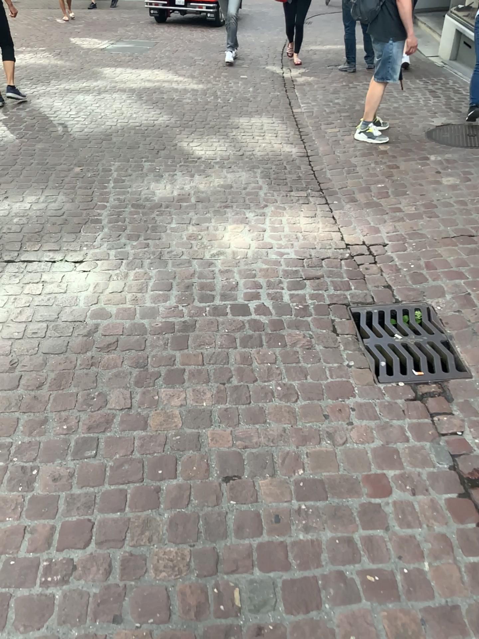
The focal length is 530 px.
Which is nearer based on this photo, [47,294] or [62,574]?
[62,574]

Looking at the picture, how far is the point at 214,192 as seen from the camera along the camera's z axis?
11.5 feet

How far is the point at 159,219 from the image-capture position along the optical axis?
315 cm

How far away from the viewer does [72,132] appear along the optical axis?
451cm

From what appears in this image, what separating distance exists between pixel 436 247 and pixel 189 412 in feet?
5.66

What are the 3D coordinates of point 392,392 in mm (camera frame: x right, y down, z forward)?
(589, 304, 2035)

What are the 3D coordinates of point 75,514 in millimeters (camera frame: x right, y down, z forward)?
(-483, 595, 1564)

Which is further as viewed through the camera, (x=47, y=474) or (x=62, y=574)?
(x=47, y=474)

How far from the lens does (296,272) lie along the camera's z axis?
2721 mm

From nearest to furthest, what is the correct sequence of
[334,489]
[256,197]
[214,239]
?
[334,489]
[214,239]
[256,197]

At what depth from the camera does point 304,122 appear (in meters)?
4.88

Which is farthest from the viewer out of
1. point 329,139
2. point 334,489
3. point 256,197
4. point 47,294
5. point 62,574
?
point 329,139

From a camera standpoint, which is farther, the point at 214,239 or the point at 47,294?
the point at 214,239

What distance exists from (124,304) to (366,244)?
4.55 ft

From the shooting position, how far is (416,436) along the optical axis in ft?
6.04

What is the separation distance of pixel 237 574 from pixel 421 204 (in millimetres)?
2612

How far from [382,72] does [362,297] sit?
2.23 metres

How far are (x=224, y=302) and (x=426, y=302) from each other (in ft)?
3.13

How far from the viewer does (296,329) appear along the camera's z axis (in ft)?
7.67

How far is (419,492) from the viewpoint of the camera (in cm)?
165

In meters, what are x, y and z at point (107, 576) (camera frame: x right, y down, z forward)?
(-0.35, 0.71, 1.42)

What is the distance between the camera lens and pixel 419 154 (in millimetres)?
4078

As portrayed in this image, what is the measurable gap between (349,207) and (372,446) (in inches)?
76.1
